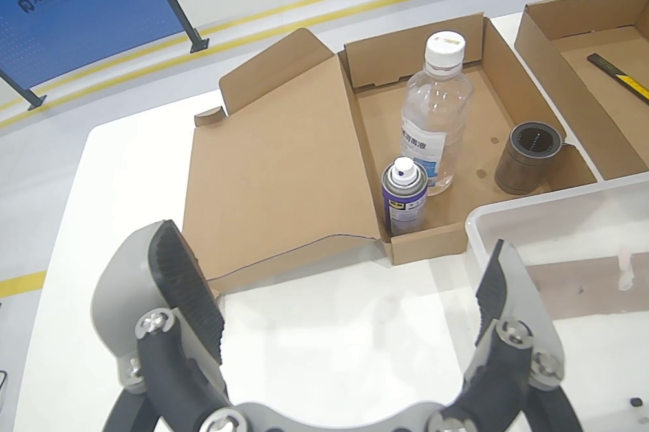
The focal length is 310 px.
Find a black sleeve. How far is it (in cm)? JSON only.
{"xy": [527, 157], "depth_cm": 31.1}
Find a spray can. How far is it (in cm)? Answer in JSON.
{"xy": [405, 196], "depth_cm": 29.1}
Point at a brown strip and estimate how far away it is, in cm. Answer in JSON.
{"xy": [629, 284], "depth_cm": 30.0}
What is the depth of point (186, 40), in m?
2.286
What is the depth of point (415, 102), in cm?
27.7
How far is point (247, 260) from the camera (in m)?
0.359
